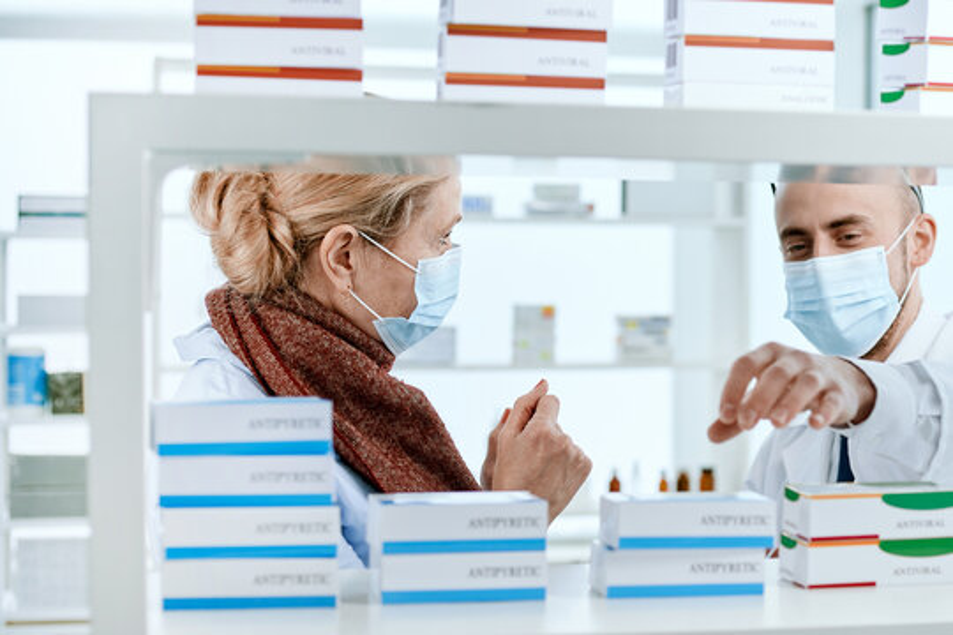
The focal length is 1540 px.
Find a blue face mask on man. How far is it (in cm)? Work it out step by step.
Position in the image: (844, 298)
Edges: (795, 323), (916, 272)
Size in pixels = sqrt((916 - 795)**2 + (323 - 272)**2) = 131 px
Actual size ~ 13.3 cm
Depth = focal length * actual size / size in pixels = 1540 * 13.3 / 131 = 156.4 cm
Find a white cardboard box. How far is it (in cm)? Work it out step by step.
Position in the image: (242, 420)
Edges: (152, 424), (330, 418)
Size in pixels = sqrt((330 - 152)**2 + (424 - 418)**2) = 178 px
Actual size ~ 12.4 cm
Depth = focal length * actual size / size in pixels = 1540 * 12.4 / 178 = 107.3 cm
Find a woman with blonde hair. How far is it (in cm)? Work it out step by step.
Position in the image: (353, 332)
Edges: (212, 173), (551, 519)
Size in pixels = sqrt((551 - 212)**2 + (519 - 173)**2) = 484 px
Actual size ~ 48.2 cm
Depth = focal length * actual size / size in pixels = 1540 * 48.2 / 484 = 153.4 cm
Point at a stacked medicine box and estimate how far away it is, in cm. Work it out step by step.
Position in the image: (247, 503)
Edges: (237, 403), (256, 607)
Size in pixels = sqrt((256 - 237)**2 + (607 - 403)**2) = 205 px
Actual size ~ 14.3 cm
Depth = focal length * actual size / size in pixels = 1540 * 14.3 / 205 = 107.4 cm
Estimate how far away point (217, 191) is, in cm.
153.6
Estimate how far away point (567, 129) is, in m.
1.030
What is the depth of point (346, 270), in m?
1.545
